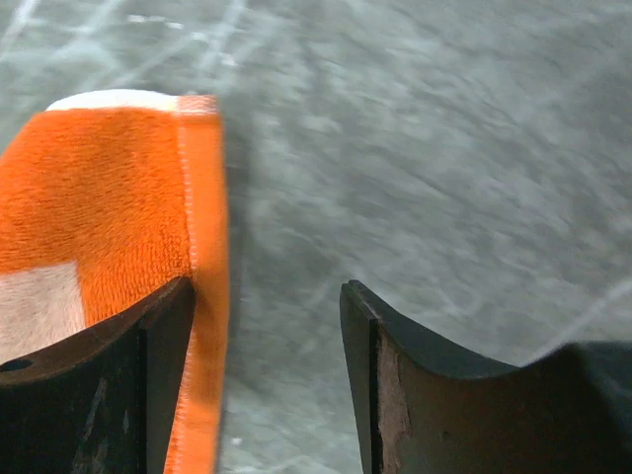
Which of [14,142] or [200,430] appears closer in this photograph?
[14,142]

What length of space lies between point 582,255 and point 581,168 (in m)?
0.032

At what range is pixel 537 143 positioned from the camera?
0.528 ft

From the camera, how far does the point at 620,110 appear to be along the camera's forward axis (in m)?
0.163

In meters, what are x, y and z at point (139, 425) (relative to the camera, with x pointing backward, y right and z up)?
(-0.093, -0.039, -0.042)

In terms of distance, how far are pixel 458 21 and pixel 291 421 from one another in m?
0.156

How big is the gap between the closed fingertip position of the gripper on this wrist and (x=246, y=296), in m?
0.010

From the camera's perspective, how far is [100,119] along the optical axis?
0.133 m

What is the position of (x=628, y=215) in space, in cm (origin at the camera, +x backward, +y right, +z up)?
(-16.8, 11.6, 0.8)

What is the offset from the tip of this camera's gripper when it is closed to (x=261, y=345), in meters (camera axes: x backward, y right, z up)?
(-0.008, -0.003, -0.022)

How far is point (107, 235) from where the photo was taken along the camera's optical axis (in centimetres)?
13.8

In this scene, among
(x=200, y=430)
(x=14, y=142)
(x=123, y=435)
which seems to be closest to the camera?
(x=123, y=435)

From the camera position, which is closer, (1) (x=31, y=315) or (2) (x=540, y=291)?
(1) (x=31, y=315)

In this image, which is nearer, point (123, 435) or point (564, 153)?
point (123, 435)

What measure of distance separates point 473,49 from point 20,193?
0.525 ft

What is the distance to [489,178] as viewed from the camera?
0.160 metres

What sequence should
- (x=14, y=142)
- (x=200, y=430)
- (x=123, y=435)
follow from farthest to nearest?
(x=200, y=430)
(x=14, y=142)
(x=123, y=435)

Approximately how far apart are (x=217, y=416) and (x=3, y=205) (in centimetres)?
10.2

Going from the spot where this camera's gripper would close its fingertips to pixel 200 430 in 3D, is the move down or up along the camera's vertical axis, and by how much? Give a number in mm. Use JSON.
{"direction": "down", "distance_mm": 52}

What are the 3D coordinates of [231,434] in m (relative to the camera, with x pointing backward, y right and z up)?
(-0.159, -0.032, -0.074)

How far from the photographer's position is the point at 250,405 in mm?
158

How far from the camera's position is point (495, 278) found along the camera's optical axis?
165mm

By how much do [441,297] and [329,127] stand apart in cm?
7.5

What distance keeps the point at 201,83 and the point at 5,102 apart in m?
0.067

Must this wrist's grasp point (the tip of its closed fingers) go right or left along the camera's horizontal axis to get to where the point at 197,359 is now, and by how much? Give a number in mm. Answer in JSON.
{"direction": "left", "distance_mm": 25}

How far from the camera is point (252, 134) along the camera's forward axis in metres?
0.147

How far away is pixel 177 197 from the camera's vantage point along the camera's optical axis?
141 millimetres
